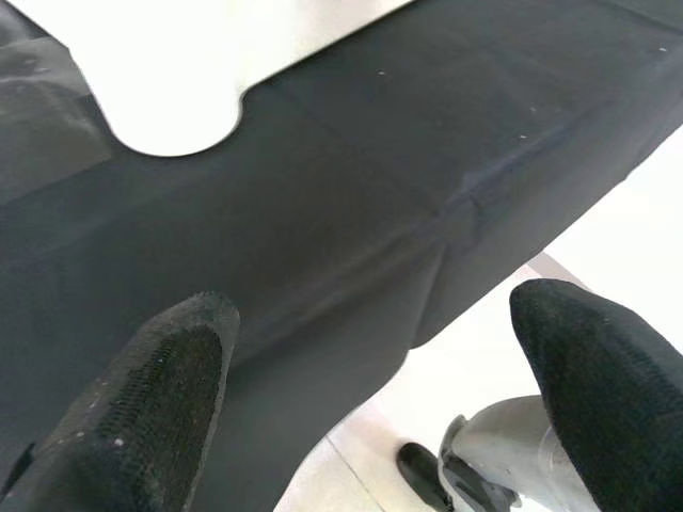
How much distance separates the camera from the spot at (x=606, y=356) in mm?
=> 71
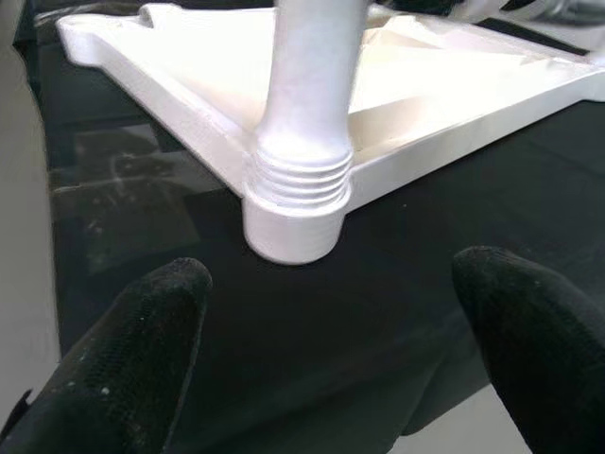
How much distance separates the camera from the spot at (x=187, y=231) in mm?
=> 195
